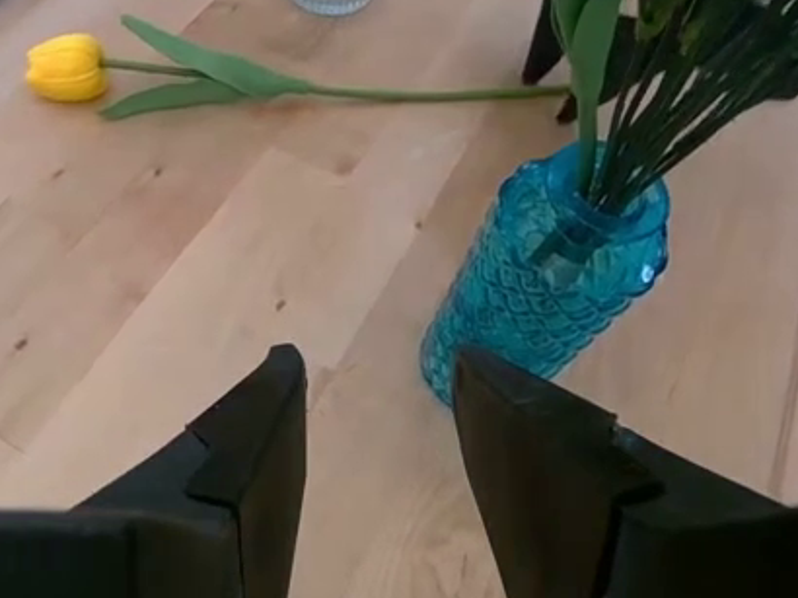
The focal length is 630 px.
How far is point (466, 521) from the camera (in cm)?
25.9
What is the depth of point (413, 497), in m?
0.26
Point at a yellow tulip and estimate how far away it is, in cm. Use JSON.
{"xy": [275, 80], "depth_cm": 35.8}
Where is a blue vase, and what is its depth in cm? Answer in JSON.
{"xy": [545, 297], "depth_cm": 19.5}
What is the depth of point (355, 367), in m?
0.29
